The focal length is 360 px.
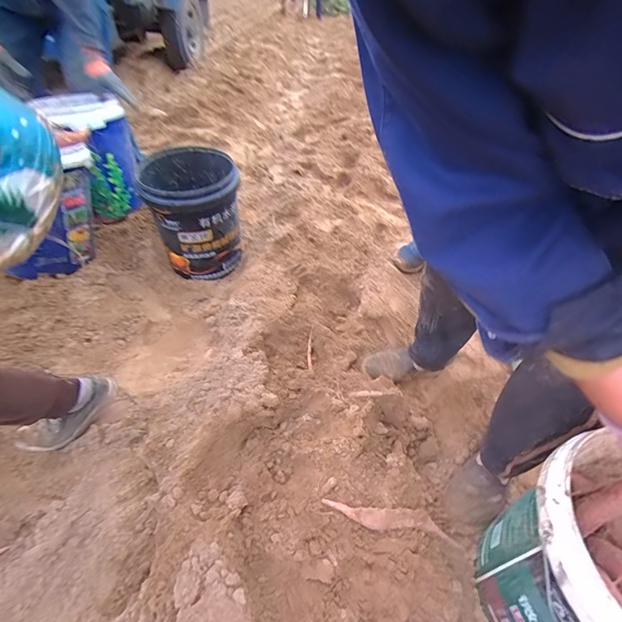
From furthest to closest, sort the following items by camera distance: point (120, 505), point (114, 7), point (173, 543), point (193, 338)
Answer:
point (114, 7), point (193, 338), point (120, 505), point (173, 543)

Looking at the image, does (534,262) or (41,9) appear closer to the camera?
(534,262)

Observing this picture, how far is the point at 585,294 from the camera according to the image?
0.945 feet

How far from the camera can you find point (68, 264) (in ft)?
3.47

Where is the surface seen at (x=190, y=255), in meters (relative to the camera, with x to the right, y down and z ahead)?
(-0.377, -0.174, 1.125)

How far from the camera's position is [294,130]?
215.8cm

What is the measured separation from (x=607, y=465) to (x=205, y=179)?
1.24 m

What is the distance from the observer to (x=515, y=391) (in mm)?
680

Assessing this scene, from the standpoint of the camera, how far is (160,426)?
31.86 inches

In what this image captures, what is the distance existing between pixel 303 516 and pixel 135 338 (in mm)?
675

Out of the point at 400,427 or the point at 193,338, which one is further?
the point at 193,338

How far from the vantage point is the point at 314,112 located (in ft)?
7.59

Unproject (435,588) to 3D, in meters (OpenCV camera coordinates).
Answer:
(0.203, 0.454, 0.590)

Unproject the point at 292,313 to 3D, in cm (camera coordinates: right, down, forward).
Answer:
(-4.9, 0.7, 97.9)

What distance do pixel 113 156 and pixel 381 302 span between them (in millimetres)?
981

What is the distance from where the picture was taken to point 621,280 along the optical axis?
11.44 inches

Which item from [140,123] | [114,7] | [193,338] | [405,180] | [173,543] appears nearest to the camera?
[405,180]

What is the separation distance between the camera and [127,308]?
1.07 metres

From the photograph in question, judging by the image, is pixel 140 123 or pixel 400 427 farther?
pixel 140 123

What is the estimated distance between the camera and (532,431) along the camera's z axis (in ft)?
2.12

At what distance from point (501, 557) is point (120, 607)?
2.076ft

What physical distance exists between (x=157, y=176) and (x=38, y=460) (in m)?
0.83

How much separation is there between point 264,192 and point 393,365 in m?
1.10
